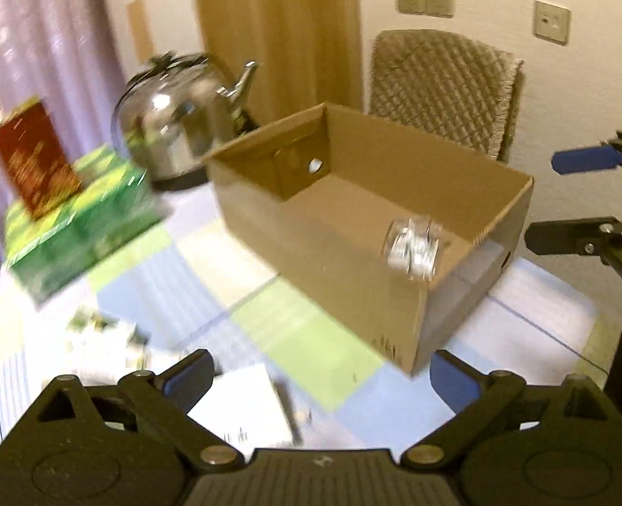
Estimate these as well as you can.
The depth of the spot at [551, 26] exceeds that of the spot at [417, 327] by 251 mm.
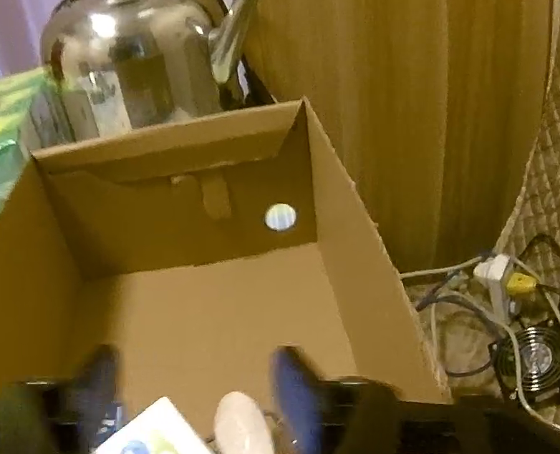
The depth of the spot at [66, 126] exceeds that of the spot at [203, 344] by 196 mm.
